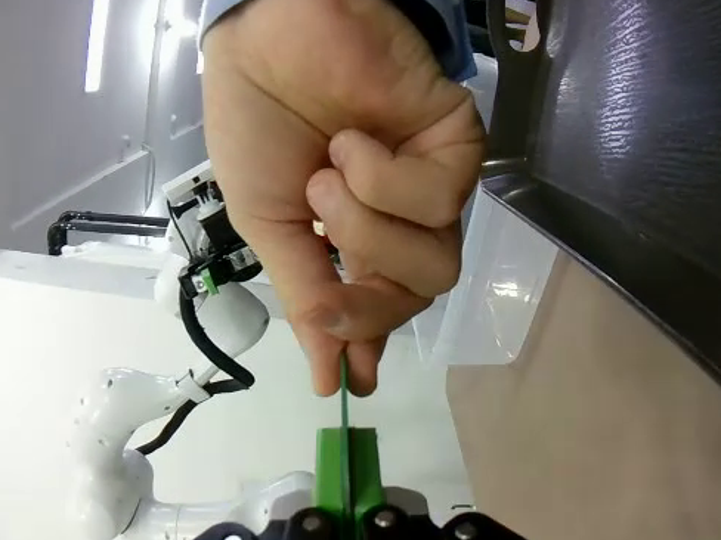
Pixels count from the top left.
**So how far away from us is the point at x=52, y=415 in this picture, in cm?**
196cm from the camera.

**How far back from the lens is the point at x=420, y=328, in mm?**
The camera is 623mm from the point at x=420, y=328.

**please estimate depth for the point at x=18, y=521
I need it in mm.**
Somewhere near 2286mm.

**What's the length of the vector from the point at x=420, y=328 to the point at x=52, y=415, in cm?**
Roughly 201cm.

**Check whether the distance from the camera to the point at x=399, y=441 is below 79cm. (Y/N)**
N.

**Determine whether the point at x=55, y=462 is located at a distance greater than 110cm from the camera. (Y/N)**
Y.

